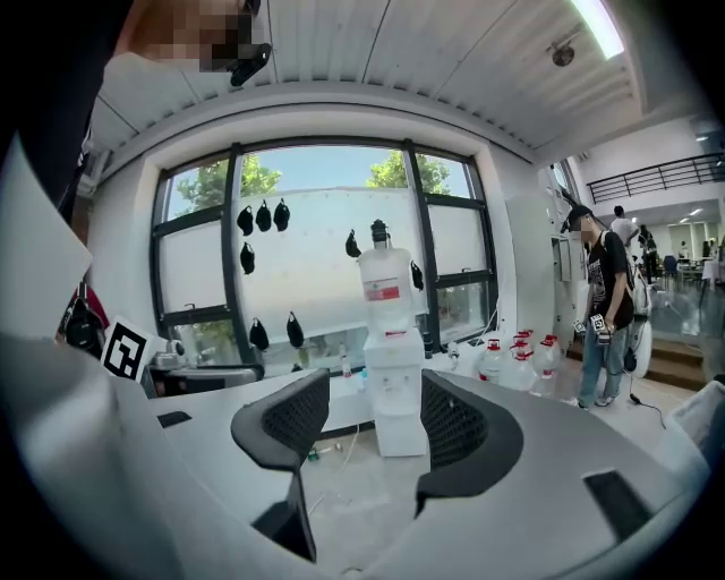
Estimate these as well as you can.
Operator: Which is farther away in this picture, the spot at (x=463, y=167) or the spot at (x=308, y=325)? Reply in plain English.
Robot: The farther one is the spot at (x=463, y=167).
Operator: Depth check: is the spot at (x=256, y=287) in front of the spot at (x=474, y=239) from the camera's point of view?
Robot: yes
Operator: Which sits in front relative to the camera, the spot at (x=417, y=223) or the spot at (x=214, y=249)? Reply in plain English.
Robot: Going with the spot at (x=214, y=249).
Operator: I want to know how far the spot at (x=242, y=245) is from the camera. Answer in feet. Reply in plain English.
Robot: About 3.9 feet from the camera.
